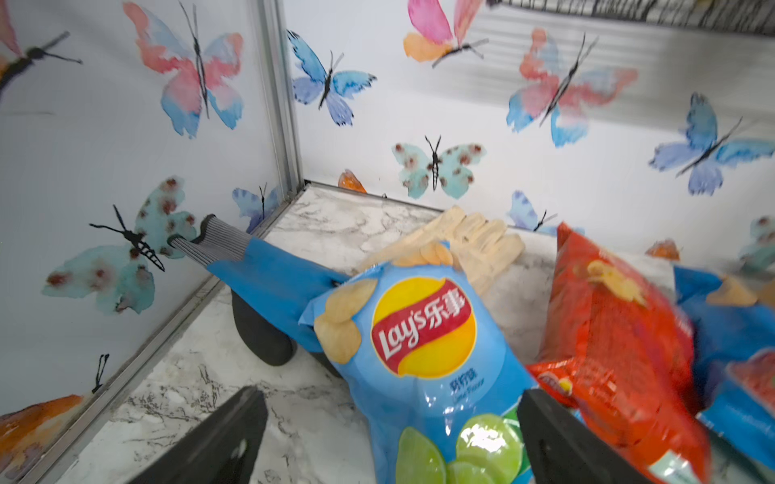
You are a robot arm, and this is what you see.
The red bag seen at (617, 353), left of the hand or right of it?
Hmm, right.
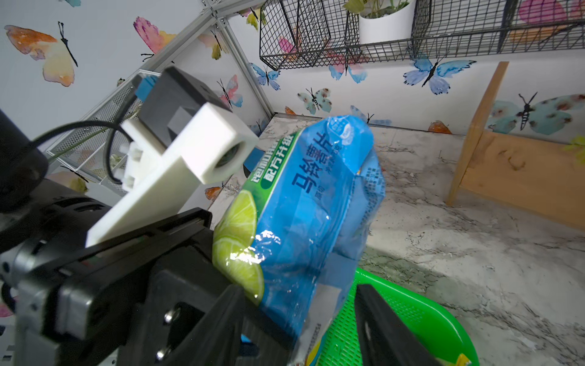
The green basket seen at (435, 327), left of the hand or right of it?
Hmm, right.
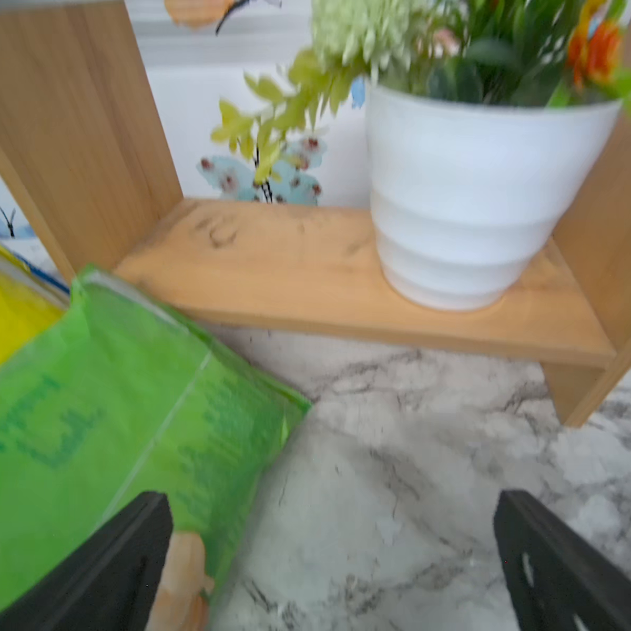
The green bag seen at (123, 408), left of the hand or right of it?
Hmm, left.
